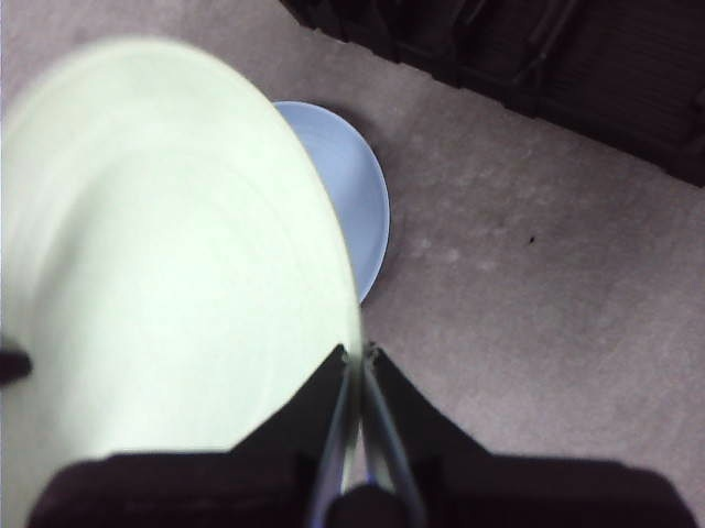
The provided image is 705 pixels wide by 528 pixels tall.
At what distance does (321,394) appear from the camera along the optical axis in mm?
100

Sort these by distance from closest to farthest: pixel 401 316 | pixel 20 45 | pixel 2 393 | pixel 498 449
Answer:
pixel 2 393, pixel 498 449, pixel 401 316, pixel 20 45

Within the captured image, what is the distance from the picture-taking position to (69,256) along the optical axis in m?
0.19

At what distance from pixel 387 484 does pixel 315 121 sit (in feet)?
1.12

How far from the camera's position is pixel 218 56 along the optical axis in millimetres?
458

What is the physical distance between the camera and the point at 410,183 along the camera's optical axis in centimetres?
38.3

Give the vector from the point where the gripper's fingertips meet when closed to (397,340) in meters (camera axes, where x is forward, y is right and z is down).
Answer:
(0.242, 0.027, 0.034)

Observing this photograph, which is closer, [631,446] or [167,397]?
[167,397]

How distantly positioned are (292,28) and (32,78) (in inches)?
12.73

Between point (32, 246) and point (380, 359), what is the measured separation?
0.505 ft

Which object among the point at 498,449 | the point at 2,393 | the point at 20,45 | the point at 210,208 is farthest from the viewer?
the point at 20,45

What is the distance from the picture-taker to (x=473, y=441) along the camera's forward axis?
0.08 metres

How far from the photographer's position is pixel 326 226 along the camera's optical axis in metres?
0.14

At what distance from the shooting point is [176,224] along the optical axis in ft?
0.57

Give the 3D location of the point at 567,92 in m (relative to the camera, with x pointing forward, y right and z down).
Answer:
(0.338, 0.140, -0.115)

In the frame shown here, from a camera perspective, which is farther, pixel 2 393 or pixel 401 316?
pixel 401 316

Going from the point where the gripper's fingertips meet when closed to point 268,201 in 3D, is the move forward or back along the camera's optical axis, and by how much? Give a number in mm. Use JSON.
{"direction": "forward", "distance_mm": 24}

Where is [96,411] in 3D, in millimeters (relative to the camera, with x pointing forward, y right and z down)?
(186, -99, 56)

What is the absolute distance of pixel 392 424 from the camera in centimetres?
8.9

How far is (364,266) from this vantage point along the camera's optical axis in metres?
0.38

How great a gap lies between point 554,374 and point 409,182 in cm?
17.3

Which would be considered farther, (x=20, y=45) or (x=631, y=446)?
(x=20, y=45)

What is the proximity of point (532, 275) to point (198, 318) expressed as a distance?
246 millimetres

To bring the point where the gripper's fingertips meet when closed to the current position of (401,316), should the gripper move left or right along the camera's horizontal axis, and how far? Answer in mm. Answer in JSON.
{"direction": "right", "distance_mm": 31}

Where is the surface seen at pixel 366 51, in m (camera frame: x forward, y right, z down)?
(0.405, 0.004, -0.172)

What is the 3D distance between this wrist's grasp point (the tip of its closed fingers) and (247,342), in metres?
0.05

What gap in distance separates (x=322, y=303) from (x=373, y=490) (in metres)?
0.08
